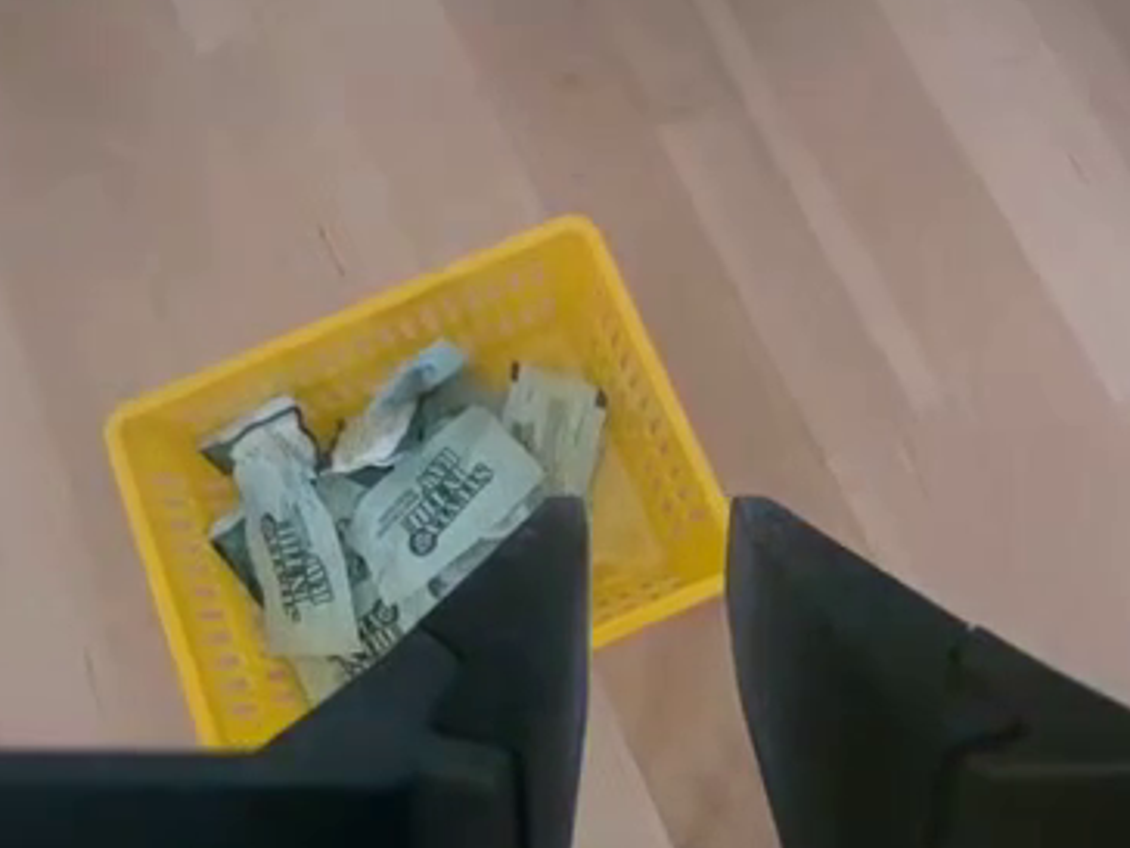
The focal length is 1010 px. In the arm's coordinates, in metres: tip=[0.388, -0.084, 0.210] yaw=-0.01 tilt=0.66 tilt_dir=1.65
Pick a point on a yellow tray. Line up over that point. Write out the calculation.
Yellow tray: at (526, 302)
Where the gripper would land: (624, 630)
Gap right in the picture: about -0.029 m
Gap up in the picture: about 0.101 m
Picture right, in the arm's axes = (cos(yaw), sin(yaw)) = (cos(-0.01), sin(-0.01)) = (1.000, -0.010)
Picture up, in the arm's axes = (-sin(yaw), cos(yaw)) = (0.010, 1.000)
Move = gap right * picture right + gap up * picture up = -0.029 * (1.000, -0.010) + 0.101 * (0.010, 1.000) = (-0.028, 0.101) m
Target = tip + move = (0.388, -0.084) + (-0.028, 0.101) = (0.360, 0.017) m
Length of the move = sqrt((-0.028)^2 + 0.101^2) = 0.105 m
Lined up to begin with (within 0.02 m)? 0.105 >= 0.02, so no
